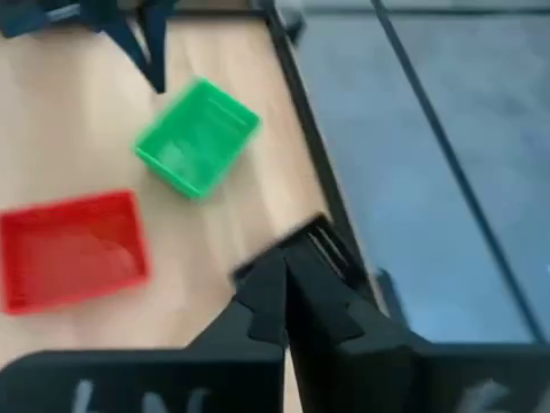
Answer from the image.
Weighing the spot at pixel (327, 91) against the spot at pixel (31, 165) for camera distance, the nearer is the spot at pixel (31, 165).
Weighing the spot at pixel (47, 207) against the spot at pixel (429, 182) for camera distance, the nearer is the spot at pixel (47, 207).
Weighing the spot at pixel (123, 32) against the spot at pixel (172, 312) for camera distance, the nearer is the spot at pixel (123, 32).
